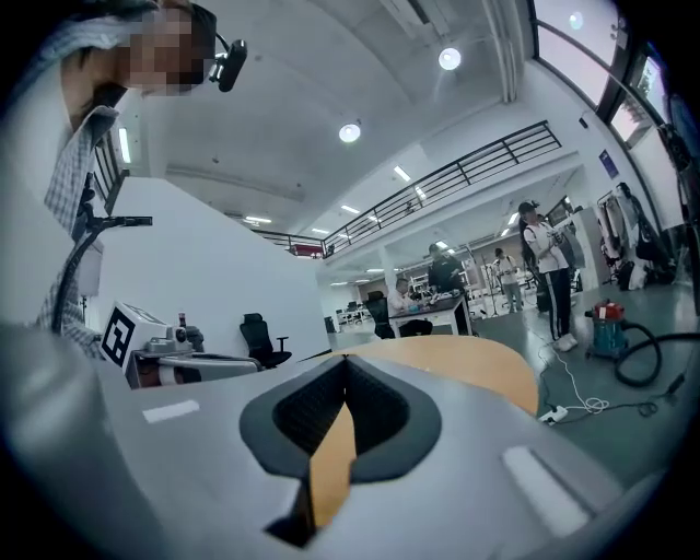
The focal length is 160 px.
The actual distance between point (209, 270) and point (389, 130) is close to 498 cm.
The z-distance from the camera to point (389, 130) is 337 cm.
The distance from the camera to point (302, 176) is 446 cm.
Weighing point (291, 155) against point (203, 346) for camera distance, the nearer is point (203, 346).
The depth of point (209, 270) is 189 cm.
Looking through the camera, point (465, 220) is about 310 cm away.
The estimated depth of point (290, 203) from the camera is 543 cm.
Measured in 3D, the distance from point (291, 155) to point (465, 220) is 460 cm.
